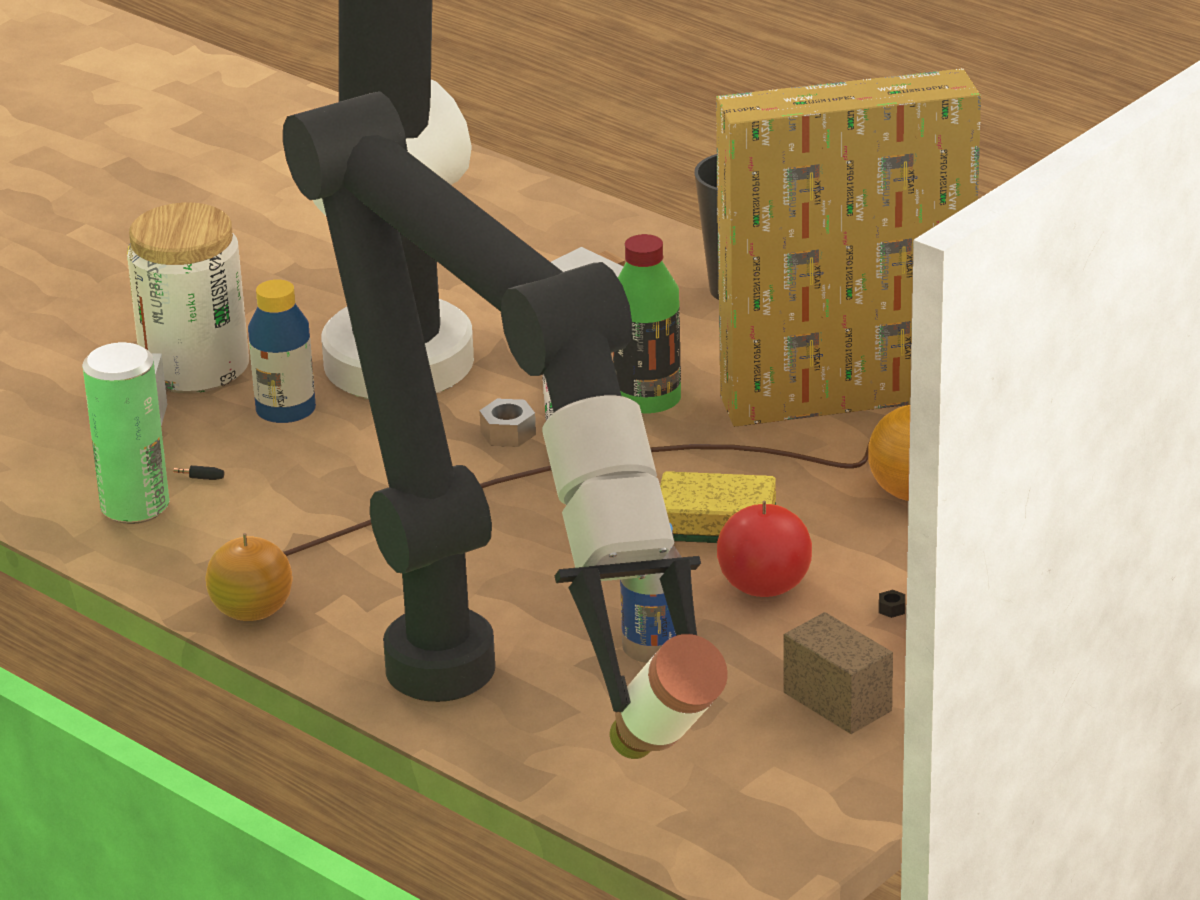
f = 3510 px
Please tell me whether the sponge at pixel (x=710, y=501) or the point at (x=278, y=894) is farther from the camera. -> The sponge at pixel (x=710, y=501) is the more distant one.
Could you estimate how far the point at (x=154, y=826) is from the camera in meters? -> Roughly 2.19 m.
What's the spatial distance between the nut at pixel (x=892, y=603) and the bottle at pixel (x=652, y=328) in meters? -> Roughly 0.34 m in a straight line.
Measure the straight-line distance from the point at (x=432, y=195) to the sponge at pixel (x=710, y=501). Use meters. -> About 0.42 m, straight-line.
